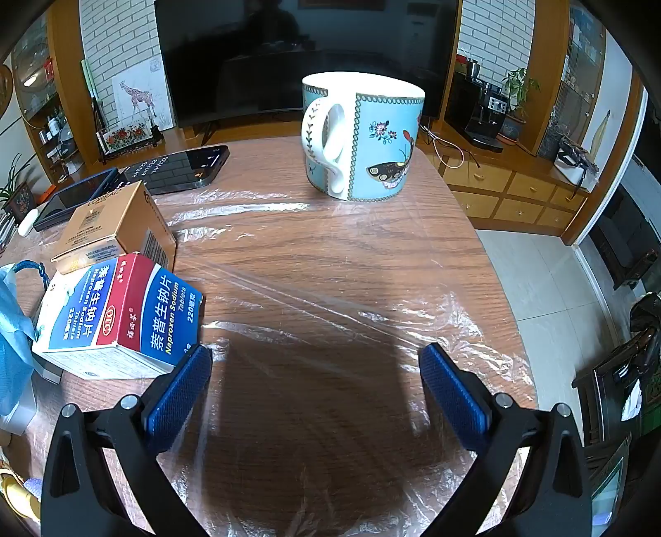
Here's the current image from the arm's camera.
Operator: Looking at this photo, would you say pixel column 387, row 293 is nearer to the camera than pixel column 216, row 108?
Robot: Yep
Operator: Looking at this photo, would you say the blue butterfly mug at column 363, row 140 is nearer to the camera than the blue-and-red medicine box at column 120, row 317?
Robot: Nope
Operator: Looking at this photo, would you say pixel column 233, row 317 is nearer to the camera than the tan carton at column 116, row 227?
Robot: Nope
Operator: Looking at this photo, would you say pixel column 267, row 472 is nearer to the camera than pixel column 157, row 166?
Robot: Yep
